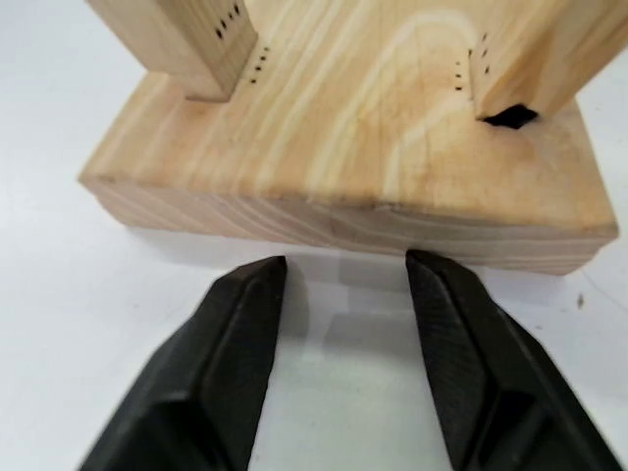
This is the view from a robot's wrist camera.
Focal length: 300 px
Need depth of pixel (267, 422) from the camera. About 8.1 cm
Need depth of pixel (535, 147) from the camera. About 8.3 cm
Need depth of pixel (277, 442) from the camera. About 7.8 cm
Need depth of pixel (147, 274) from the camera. About 10.1 cm
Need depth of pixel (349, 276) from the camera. About 9.9 cm
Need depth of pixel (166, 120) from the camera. About 9.6 cm
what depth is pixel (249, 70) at About 10.5 cm
